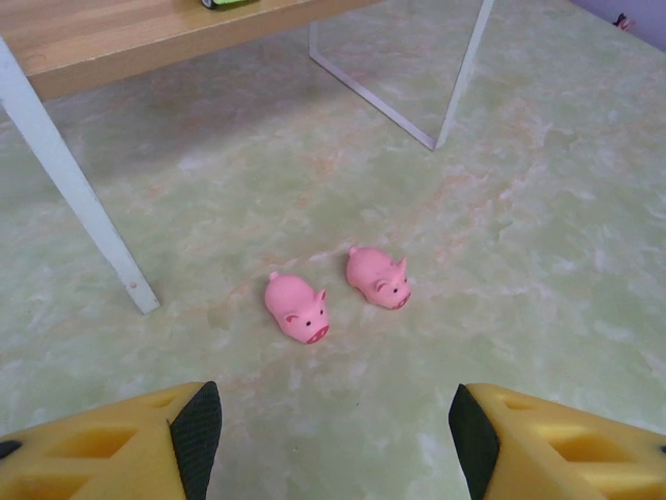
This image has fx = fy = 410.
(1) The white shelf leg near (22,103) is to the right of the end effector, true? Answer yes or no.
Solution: no
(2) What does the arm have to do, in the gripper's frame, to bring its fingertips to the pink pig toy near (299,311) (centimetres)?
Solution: 2.4 centimetres to the left, 8.1 centimetres down, 12.8 centimetres forward
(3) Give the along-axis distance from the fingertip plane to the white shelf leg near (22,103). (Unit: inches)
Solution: 3.3 inches
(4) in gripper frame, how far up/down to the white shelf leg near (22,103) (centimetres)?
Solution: 4.7 centimetres up
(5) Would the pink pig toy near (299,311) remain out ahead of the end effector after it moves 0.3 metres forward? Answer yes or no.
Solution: no
